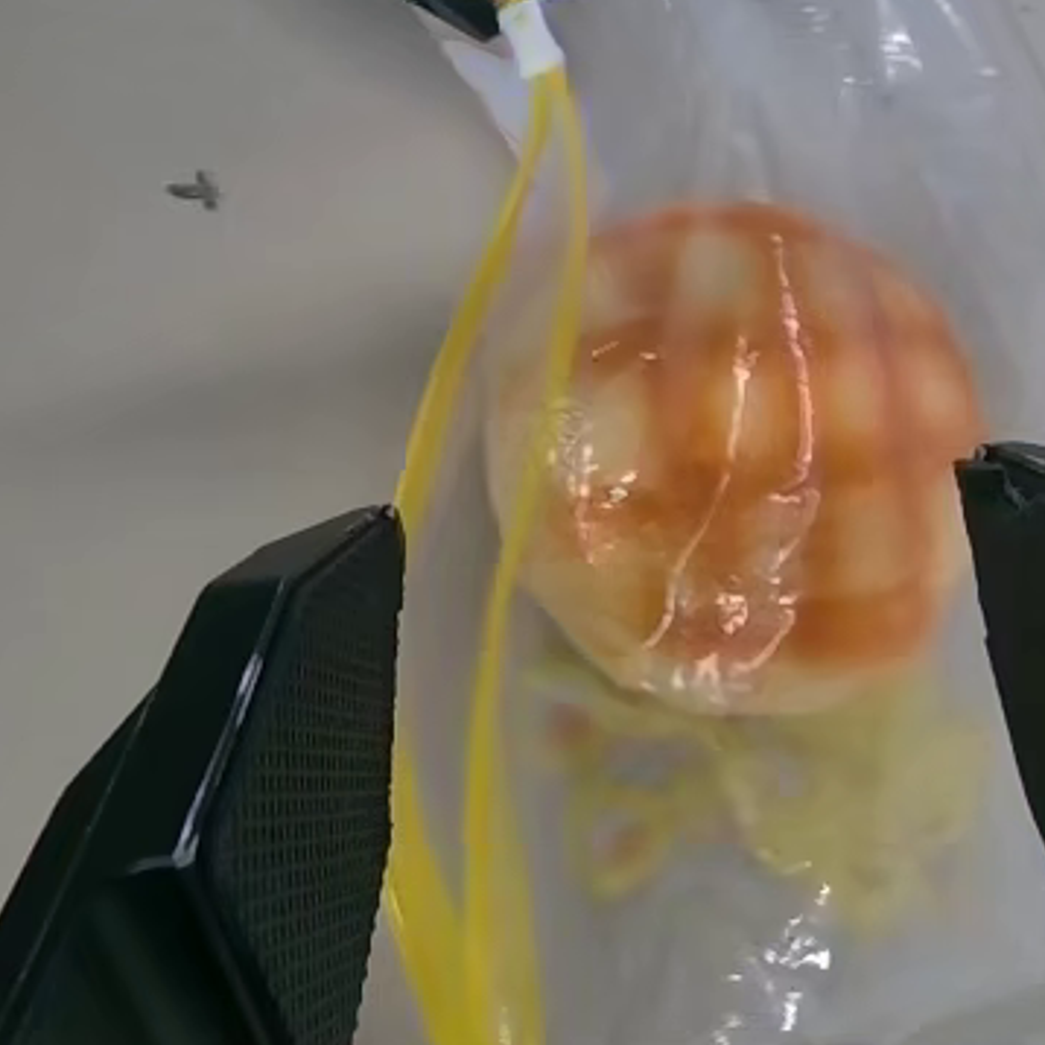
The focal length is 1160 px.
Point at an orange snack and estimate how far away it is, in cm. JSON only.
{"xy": [751, 553], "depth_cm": 17.2}
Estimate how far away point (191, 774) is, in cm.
6.4
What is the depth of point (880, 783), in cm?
19.9
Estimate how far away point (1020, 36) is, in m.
0.278
